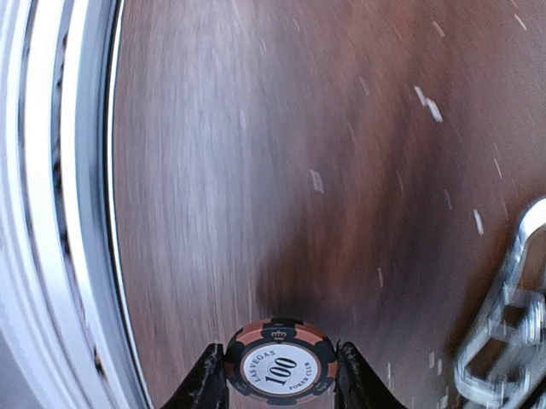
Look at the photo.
Question: Estimate the camera's range to the single chip at 280,368.
Answer: 8.7cm

Question: Distance, the point at 246,55 to the single chip at 280,368?
Answer: 10.9cm

Question: What's the distance from my viewpoint to the point at 131,320?
Answer: 12.9cm

Question: Say the depth of the point at 261,348.
Answer: 8.6cm

